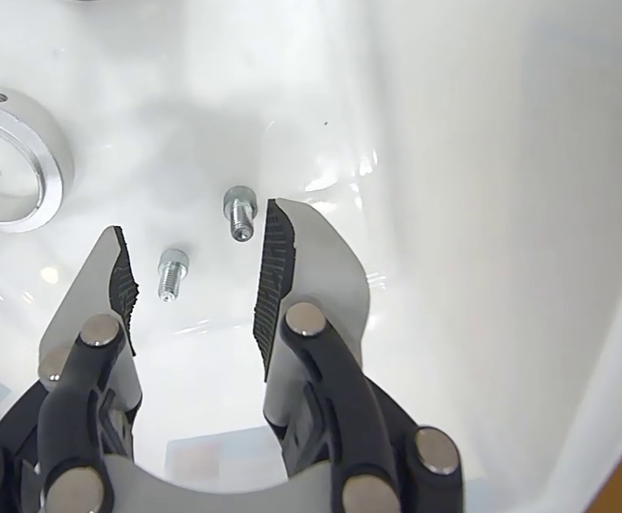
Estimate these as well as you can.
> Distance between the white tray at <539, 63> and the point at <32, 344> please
~24.9 cm
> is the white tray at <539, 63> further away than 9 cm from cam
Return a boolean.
True
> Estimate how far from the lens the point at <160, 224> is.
~14.6 cm
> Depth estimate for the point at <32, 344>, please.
~18.2 cm
